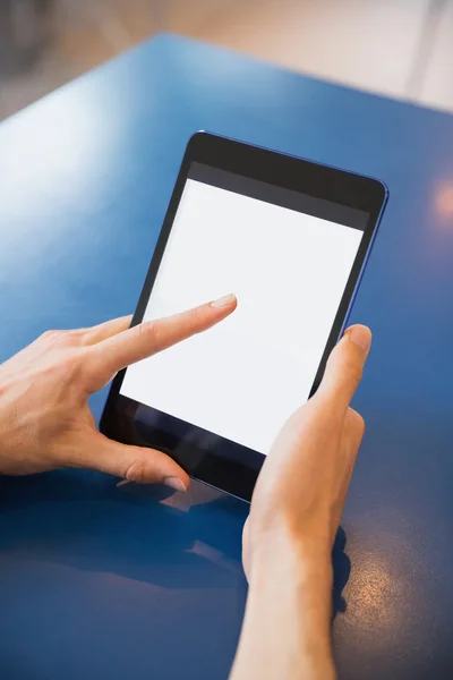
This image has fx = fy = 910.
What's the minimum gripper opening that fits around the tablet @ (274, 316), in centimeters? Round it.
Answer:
11 cm
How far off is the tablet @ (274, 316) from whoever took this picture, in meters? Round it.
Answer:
0.51 m
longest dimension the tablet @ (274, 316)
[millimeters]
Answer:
185 mm
